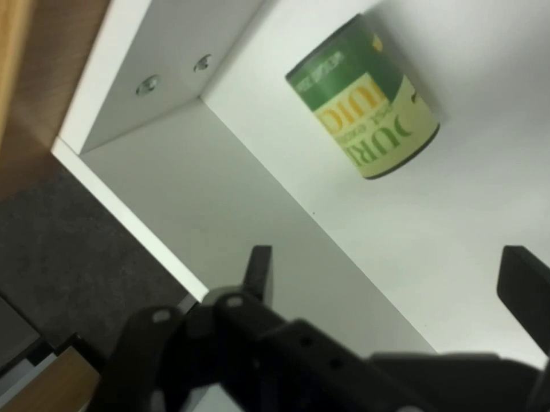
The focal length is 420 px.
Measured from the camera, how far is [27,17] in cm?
12.6

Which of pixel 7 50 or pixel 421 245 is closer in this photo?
pixel 7 50

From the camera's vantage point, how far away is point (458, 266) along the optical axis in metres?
0.242

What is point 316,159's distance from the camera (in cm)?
25.4

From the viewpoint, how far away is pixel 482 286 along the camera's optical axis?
0.240 meters

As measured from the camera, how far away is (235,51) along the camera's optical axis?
23.8cm

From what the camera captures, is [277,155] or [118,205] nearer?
[118,205]

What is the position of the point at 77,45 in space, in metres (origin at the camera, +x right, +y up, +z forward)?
(-0.068, 0.056, 0.151)

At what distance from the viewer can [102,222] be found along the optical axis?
5.505 ft

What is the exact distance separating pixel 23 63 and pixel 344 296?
0.663 ft

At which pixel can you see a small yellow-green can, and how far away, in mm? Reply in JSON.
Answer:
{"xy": [364, 103], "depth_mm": 171}

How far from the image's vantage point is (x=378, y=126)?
174 millimetres

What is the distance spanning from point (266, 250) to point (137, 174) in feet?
0.326

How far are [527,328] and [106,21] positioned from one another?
17.5cm

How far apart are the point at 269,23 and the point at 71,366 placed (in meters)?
2.444

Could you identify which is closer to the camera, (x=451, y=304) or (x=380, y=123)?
(x=380, y=123)

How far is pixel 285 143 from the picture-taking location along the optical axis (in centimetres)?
25.9

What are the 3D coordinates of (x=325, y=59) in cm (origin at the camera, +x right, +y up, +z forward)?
(2.1, 5.9, 16.9)
